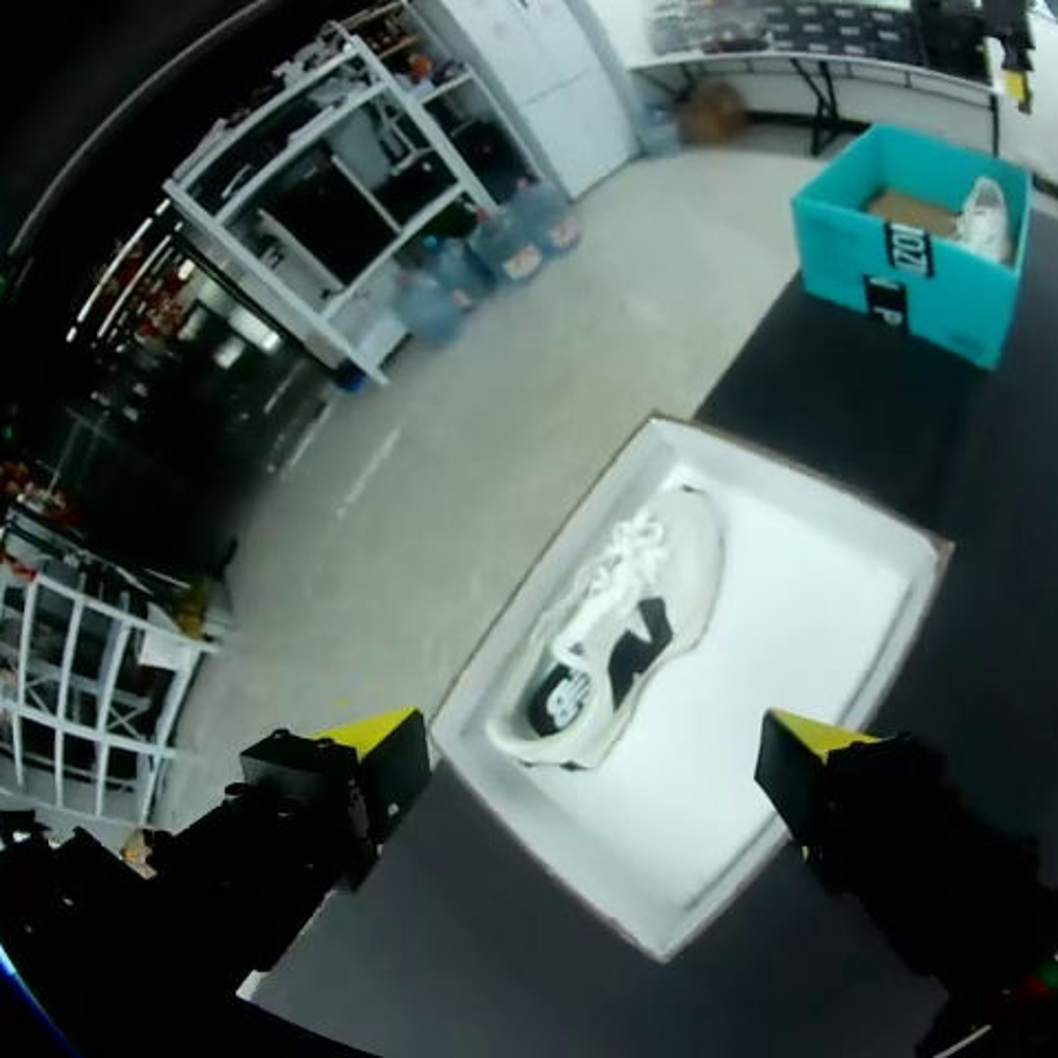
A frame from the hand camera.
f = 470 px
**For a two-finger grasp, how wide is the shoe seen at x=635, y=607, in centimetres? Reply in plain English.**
The shoe seen at x=635, y=607 is approximately 10.0 cm in width.

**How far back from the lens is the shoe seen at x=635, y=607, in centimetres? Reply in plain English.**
From the look of it, the shoe seen at x=635, y=607 is 38.0 cm from the camera.

